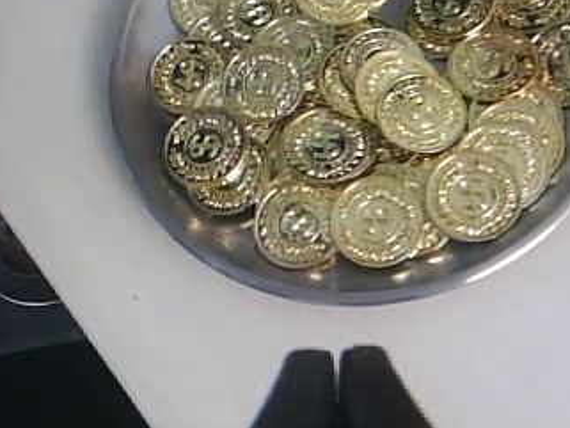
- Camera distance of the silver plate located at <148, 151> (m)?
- The silver plate located at <148, 151> appears at a camera distance of 0.350 m.
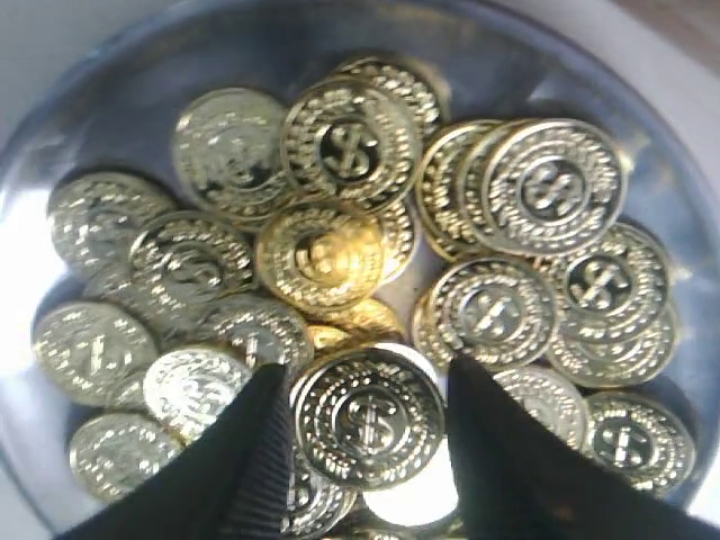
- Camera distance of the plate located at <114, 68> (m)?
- The plate located at <114, 68> appears at a camera distance of 0.128 m.
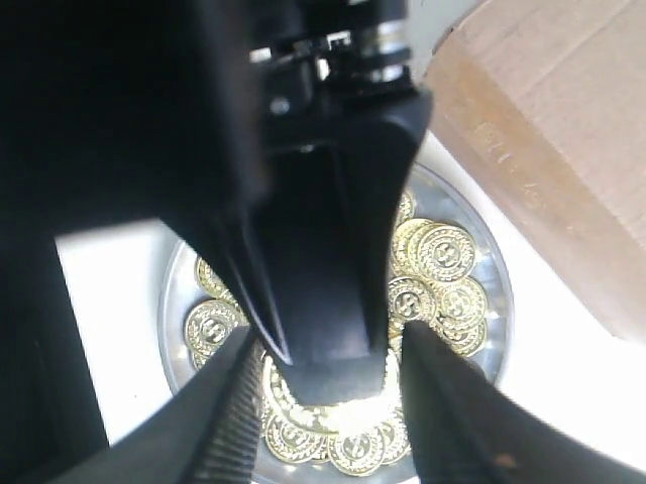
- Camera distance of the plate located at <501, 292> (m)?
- The plate located at <501, 292> appears at a camera distance of 0.293 m.
